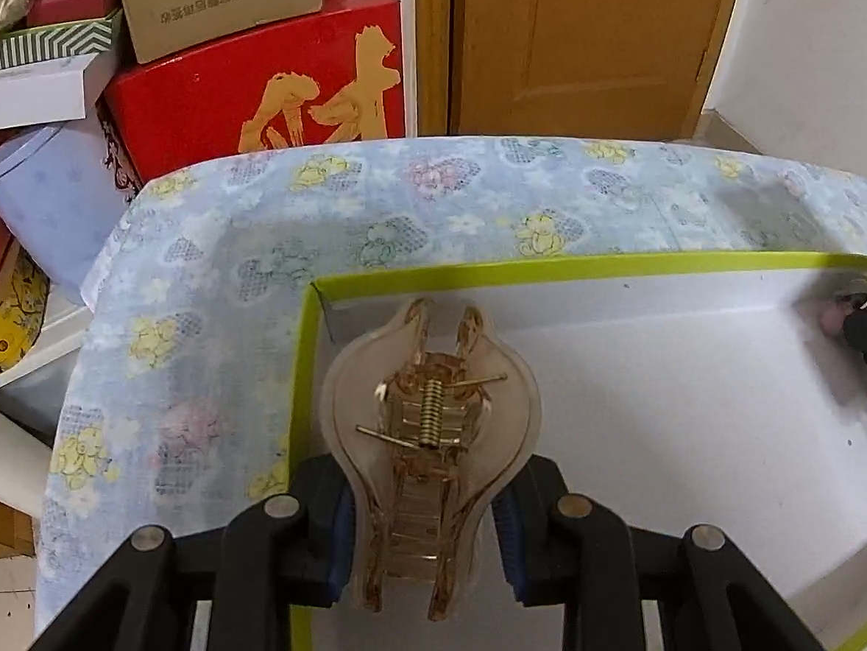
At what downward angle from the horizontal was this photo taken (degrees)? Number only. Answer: 56
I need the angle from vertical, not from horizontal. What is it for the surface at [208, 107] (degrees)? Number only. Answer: 1
